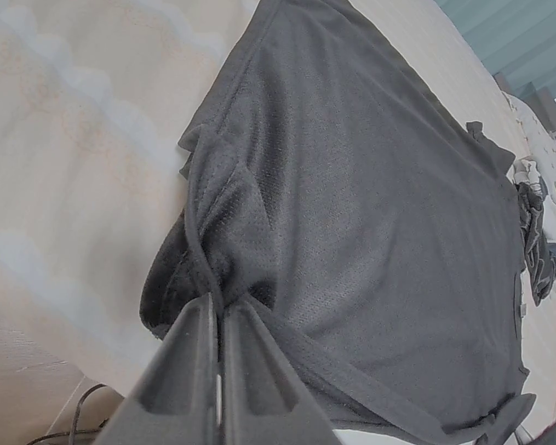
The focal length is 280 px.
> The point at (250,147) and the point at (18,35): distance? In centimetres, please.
13.6
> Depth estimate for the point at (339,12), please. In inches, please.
10.0
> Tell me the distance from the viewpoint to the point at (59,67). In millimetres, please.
94
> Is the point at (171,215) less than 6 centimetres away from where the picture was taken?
No
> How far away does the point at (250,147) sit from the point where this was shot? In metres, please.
0.148
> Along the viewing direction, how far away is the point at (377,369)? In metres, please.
0.176
